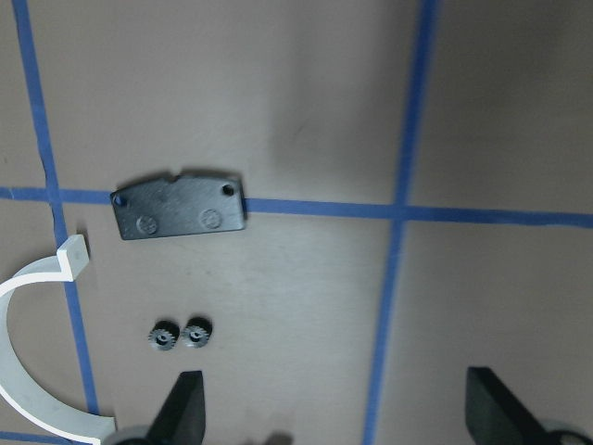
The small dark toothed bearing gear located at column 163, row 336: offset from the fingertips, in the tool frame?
11.9cm left; 4.9cm down; 17.0cm forward.

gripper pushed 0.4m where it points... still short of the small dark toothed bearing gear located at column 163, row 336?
No.

